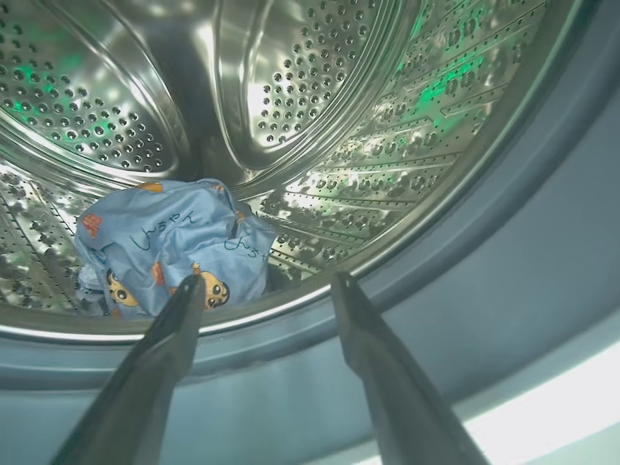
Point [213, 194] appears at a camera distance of 25.5 cm.
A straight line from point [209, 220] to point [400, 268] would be 15.9 cm long.
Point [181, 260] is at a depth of 22.9 cm.
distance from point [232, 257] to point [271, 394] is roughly 12.2 cm
